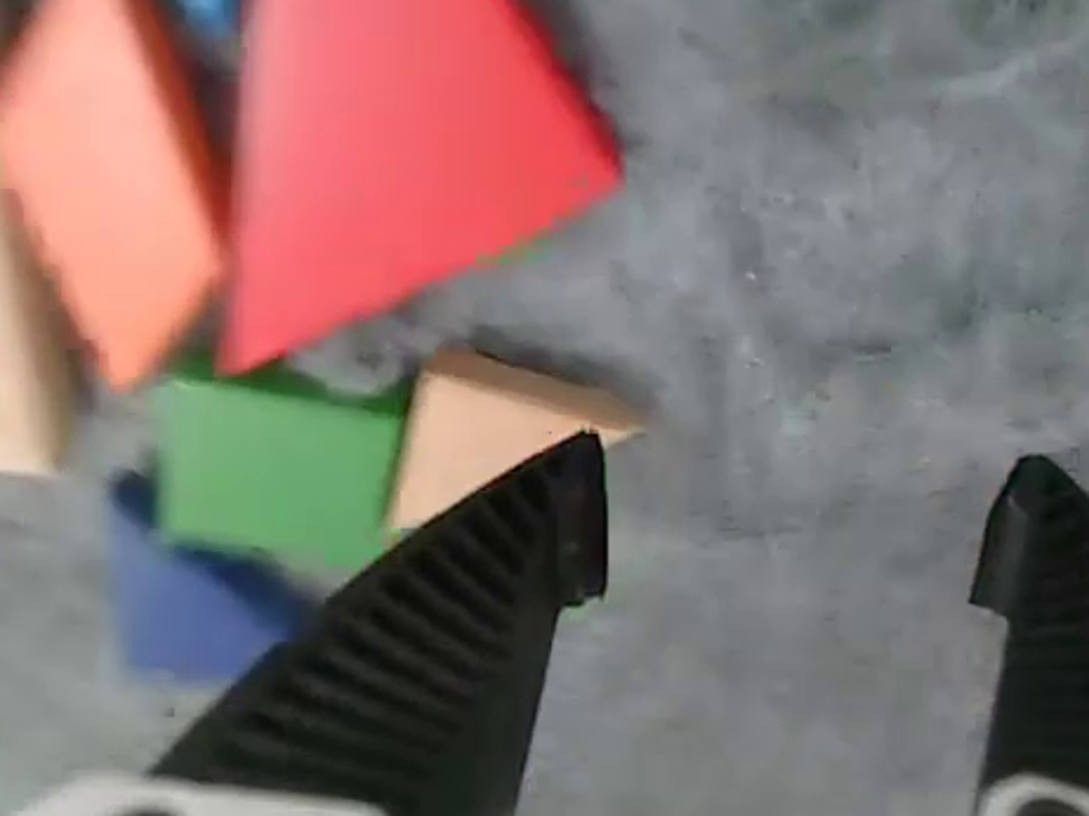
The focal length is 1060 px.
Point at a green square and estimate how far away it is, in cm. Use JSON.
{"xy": [279, 468], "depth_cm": 17.4}
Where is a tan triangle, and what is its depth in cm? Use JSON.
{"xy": [484, 413], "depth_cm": 16.9}
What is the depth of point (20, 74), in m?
0.14
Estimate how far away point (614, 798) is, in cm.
23.7
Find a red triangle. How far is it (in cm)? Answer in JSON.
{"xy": [416, 130], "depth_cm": 14.3}
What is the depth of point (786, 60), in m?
0.14
